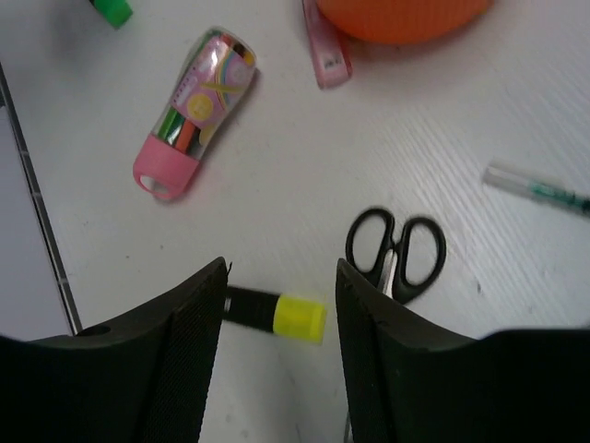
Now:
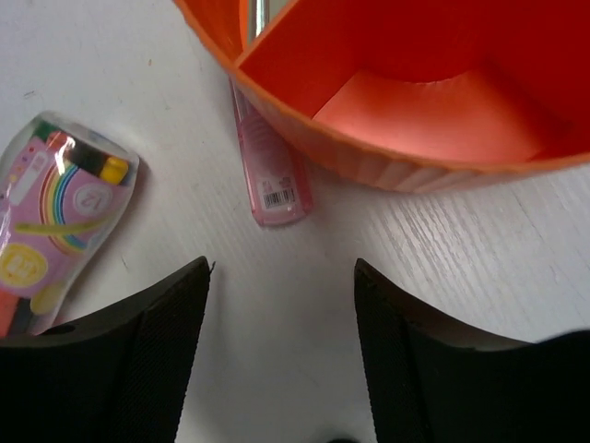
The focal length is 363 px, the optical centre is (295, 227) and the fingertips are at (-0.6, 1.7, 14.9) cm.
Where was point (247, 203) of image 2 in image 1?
[312, 76]
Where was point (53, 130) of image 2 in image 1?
[221, 32]
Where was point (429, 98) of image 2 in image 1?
out of view
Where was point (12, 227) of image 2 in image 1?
[199, 84]
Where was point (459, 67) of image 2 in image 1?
out of view
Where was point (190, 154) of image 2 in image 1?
[280, 59]
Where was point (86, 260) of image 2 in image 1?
[226, 114]
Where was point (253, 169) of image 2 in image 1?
[317, 52]
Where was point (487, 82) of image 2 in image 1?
out of view
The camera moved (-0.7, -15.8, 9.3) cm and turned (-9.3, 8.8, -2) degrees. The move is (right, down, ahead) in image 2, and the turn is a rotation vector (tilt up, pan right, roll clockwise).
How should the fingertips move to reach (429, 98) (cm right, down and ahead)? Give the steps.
Match in image 1: out of view, so can't triangulate
Estimated depth ≈ 14.2 cm
Right of the camera = (x − centre x) × depth ÷ focal length = (429 − 295) × 14.2 ÷ 363 = 5.2 cm
Down from the camera = (y − centre y) × depth ÷ focal length = (98 − 227) × 14.2 ÷ 363 = -5.0 cm
From the fingertips = (right, down, depth) − fingertips = (5.2, -5.0, 14.2) − (-0.6, 1.7, 14.9) = (5.8, -6.7, -0.7) cm
Is that point where the fingertips would close? no
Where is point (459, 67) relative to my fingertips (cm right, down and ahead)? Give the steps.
Match in image 1: out of view, so can't triangulate
Estimated depth ≈ 13.4 cm
Right of the camera ≈ 6.2 cm
Down from the camera ≈ -6.0 cm
From the fingertips = (right, down, depth) − fingertips = (6.2, -6.0, 13.4) − (-0.6, 1.7, 14.9) = (6.8, -7.7, -1.5) cm
Is that point where the fingertips would close? no
